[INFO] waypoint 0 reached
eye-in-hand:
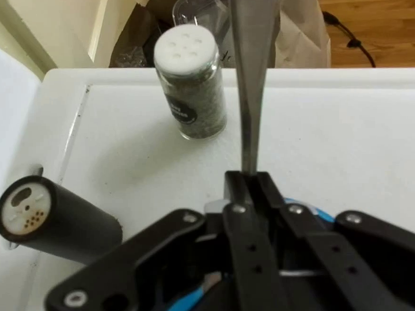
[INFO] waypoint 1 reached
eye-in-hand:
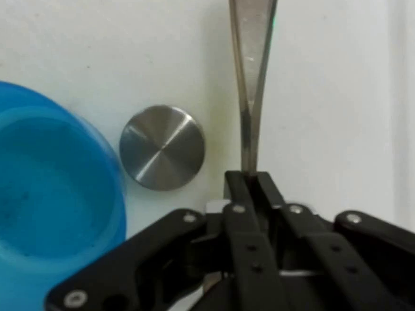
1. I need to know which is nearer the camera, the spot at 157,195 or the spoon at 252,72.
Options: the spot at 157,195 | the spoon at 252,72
the spoon at 252,72
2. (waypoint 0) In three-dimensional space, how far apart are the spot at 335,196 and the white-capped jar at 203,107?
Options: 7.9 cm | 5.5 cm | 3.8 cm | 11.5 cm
11.5 cm
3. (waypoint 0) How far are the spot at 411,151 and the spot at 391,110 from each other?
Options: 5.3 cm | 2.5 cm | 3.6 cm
3.6 cm
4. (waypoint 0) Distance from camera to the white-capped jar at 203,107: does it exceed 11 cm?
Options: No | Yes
Yes
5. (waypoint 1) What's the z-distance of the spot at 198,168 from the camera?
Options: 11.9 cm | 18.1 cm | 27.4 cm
18.1 cm
